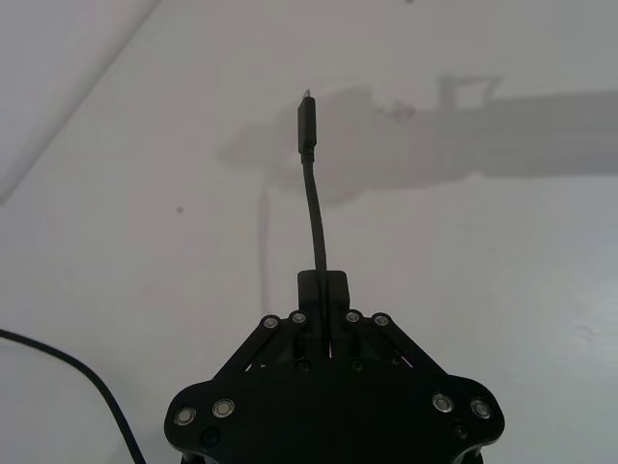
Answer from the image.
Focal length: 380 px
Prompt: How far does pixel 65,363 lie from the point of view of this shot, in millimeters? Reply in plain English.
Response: Looking through the camera, pixel 65,363 is about 237 mm away.

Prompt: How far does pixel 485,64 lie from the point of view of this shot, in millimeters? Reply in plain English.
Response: Looking through the camera, pixel 485,64 is about 311 mm away.

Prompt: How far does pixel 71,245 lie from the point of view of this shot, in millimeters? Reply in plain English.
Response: Looking through the camera, pixel 71,245 is about 280 mm away.

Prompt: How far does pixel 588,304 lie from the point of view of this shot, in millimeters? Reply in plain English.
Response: Looking through the camera, pixel 588,304 is about 220 mm away.

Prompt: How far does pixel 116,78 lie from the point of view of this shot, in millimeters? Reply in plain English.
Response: Looking through the camera, pixel 116,78 is about 354 mm away.

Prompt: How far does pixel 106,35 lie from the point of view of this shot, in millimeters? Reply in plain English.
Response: Looking through the camera, pixel 106,35 is about 388 mm away.

